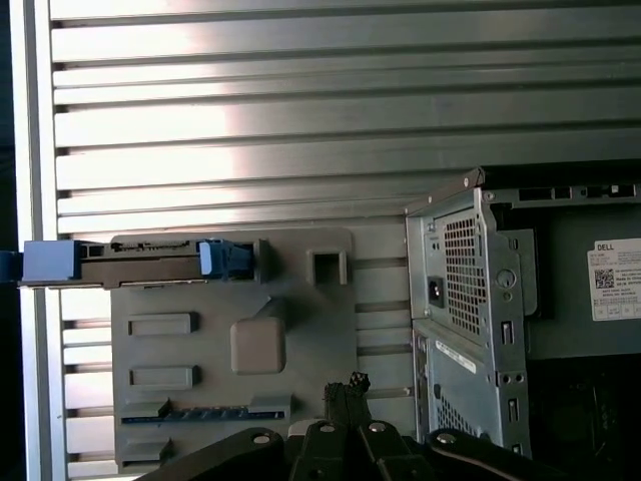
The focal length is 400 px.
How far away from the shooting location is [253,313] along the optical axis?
13.82 inches

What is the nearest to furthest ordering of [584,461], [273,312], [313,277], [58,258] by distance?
[58,258] → [273,312] → [313,277] → [584,461]

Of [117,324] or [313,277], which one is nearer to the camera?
[313,277]

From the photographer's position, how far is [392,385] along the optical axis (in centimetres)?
35.8

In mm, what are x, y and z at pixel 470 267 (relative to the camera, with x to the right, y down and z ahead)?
(95, 14, 251)

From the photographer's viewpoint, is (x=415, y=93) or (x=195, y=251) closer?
(x=195, y=251)

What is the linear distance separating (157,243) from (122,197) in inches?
7.19

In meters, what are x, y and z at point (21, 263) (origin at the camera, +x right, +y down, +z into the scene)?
(-0.156, 0.009, 0.204)

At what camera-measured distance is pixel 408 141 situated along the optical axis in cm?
36.5

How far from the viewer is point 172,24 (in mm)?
363

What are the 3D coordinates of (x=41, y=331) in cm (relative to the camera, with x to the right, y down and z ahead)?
(-25.2, 7.8, 35.4)

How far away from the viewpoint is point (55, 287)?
8.19 inches

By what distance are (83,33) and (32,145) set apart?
114 millimetres

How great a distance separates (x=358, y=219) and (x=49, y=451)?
34.5 cm

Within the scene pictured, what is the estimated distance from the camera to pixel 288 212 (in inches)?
14.23

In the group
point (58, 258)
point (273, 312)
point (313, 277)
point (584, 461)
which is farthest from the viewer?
point (584, 461)

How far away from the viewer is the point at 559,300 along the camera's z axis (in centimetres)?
20.6

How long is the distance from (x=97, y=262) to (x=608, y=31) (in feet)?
1.552

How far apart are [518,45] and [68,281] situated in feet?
1.354

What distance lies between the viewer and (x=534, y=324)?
20.5 centimetres

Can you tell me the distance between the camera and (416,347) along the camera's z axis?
34.4 centimetres

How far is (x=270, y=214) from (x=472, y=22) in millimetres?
262

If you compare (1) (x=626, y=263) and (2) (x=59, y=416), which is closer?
(1) (x=626, y=263)
